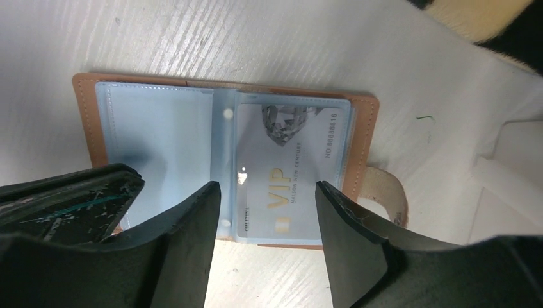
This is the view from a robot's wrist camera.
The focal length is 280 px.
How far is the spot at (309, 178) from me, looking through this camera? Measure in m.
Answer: 0.155
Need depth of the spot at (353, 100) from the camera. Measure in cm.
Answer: 14.3
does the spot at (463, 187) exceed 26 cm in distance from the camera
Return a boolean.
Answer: False
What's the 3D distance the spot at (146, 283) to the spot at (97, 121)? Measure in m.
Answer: 0.116
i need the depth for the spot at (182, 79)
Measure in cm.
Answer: 14.5
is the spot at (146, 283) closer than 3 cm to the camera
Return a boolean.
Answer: False
